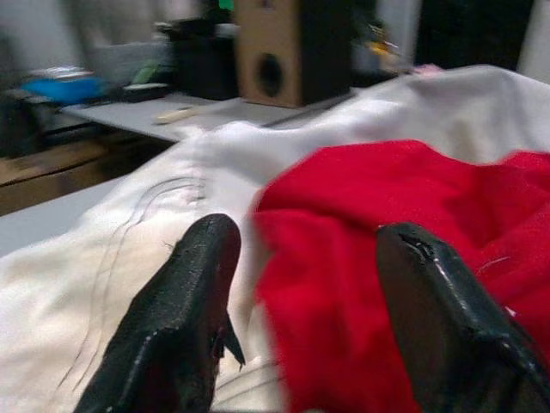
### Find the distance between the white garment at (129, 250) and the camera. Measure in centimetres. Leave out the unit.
19.1

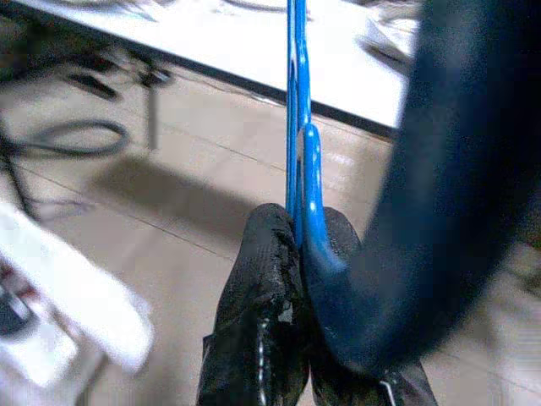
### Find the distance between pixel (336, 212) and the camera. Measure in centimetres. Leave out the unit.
7.7

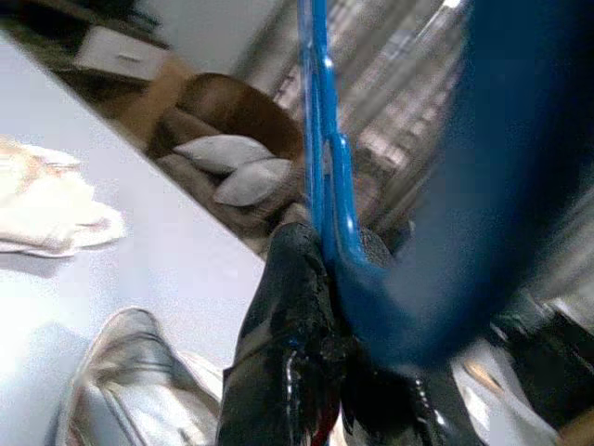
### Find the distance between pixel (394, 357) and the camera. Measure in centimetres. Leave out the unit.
6.5

